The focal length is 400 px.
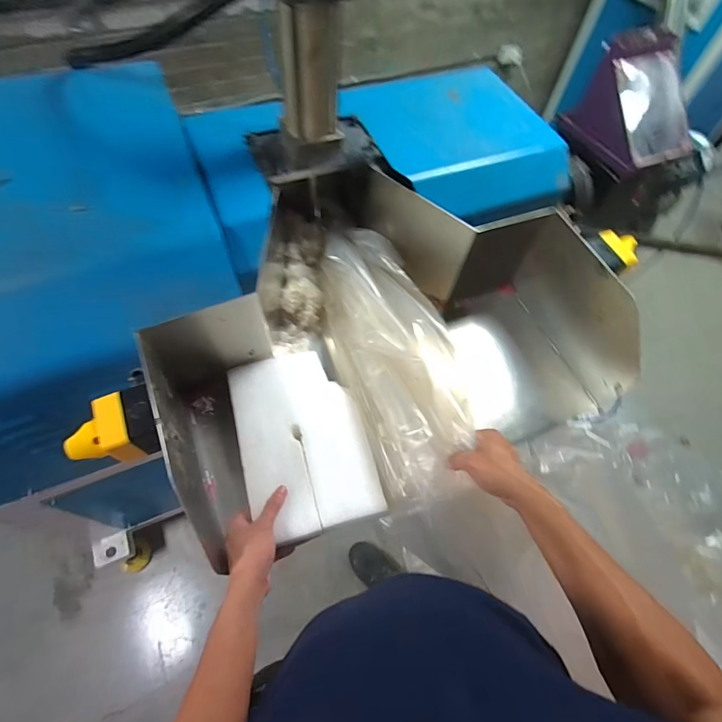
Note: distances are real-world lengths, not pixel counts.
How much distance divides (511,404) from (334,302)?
0.57 m

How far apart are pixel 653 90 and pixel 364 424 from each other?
1.18 meters

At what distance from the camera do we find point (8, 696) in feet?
4.06

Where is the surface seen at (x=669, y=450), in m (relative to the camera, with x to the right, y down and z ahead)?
(1.202, 0.349, 1.572)

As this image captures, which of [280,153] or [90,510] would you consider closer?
[280,153]

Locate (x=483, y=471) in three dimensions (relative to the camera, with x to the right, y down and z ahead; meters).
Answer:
(0.164, 0.149, 0.541)

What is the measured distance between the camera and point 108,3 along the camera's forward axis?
1.50 metres

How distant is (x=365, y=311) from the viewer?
29.81 inches

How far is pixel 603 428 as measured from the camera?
176.8 centimetres

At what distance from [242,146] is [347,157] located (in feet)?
0.62

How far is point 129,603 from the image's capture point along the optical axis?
4.437 ft

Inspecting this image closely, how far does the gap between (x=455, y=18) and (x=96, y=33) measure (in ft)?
5.40

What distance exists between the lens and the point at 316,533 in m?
0.60

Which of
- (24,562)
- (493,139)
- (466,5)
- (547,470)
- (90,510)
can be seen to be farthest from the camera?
(466,5)

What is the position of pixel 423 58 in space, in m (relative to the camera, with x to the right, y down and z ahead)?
(0.321, -1.557, 2.073)

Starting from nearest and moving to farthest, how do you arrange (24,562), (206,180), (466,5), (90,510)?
(206,180) < (90,510) < (24,562) < (466,5)

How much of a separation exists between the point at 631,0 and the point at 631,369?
7.646 feet

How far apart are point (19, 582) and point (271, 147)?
63.57 inches

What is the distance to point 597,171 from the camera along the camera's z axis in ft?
3.58

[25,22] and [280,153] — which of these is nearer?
[280,153]

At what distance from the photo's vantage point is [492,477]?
53.3 centimetres

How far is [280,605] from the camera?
137.7 cm

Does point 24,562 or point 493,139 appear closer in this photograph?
point 493,139
